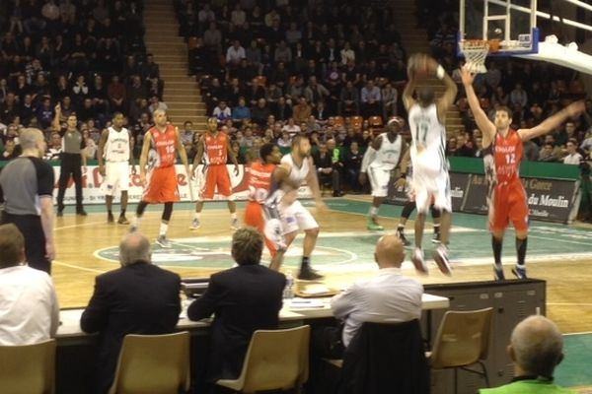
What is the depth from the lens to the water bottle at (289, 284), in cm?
857.0
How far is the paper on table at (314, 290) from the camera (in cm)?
857.0
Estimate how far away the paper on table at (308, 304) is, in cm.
798.8
